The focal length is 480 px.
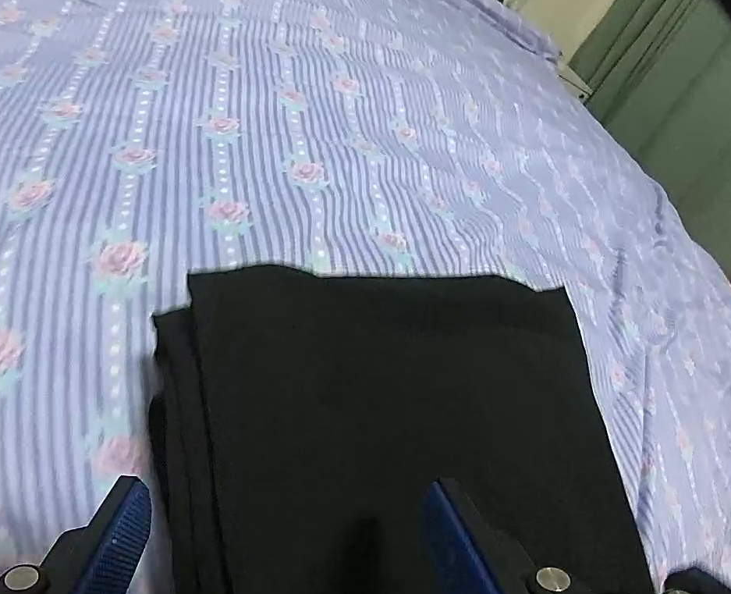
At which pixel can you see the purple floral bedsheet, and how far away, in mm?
(58, 142), 217 mm

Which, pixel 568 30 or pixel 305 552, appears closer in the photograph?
pixel 305 552

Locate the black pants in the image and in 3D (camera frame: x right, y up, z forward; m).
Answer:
[386, 454], at (0.008, -0.053, 0.157)

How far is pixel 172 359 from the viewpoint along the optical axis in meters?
0.145

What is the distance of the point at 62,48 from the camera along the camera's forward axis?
270mm

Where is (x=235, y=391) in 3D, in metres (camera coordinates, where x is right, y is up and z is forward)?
(-0.040, -0.029, 0.144)

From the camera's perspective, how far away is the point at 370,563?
5.16 inches

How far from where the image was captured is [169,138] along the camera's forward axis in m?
0.255

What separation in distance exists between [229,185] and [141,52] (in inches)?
6.38

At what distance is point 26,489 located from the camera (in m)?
0.123

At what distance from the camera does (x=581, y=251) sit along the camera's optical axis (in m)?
0.426

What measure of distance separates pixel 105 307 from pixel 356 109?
0.873 feet

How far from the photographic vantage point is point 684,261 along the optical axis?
0.633m

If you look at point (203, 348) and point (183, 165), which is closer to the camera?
point (203, 348)

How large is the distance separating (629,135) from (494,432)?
185.9 cm

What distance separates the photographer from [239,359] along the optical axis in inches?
5.91

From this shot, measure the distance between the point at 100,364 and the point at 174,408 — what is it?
50 mm

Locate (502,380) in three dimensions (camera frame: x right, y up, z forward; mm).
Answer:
(63, -36, 210)

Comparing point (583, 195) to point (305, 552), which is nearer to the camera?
point (305, 552)
